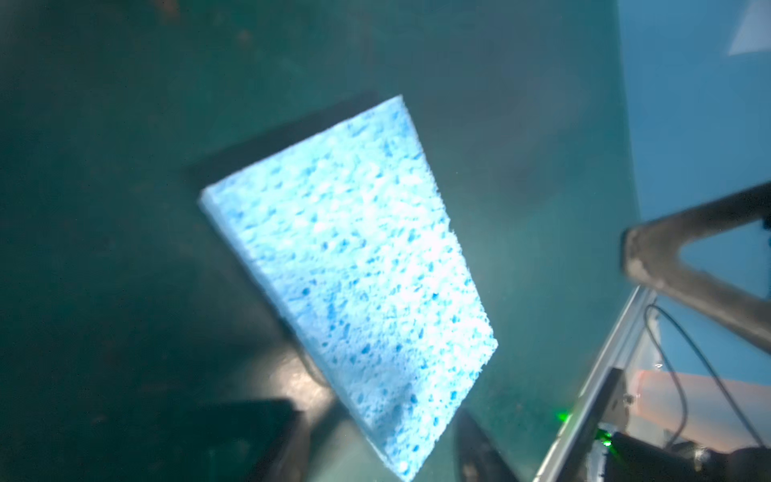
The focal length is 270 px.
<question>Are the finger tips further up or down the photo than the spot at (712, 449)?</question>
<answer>up</answer>
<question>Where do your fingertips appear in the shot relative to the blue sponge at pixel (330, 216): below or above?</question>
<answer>below</answer>
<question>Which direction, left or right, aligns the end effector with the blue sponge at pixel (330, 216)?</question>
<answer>left</answer>
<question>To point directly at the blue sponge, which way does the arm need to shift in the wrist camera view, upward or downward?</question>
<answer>up</answer>
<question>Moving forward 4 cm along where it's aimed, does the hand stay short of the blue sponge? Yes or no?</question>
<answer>no</answer>
